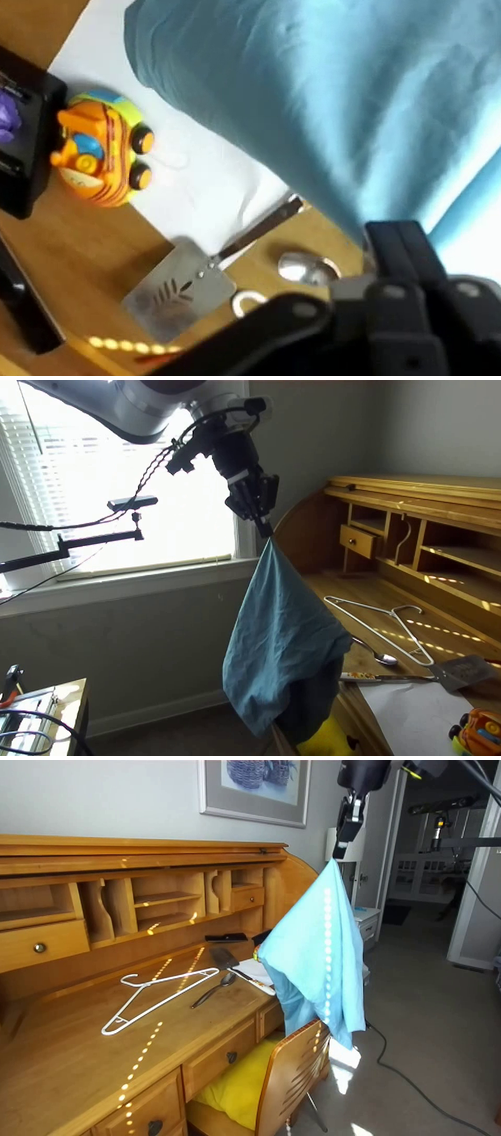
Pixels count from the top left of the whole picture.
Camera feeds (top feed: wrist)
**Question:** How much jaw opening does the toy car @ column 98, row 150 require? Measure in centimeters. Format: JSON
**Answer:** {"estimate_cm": 8}

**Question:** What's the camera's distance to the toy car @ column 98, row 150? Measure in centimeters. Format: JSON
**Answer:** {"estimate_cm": 62}

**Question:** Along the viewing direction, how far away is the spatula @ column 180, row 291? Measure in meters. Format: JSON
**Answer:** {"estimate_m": 0.71}

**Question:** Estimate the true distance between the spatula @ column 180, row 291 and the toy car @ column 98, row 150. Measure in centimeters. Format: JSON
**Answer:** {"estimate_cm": 19}

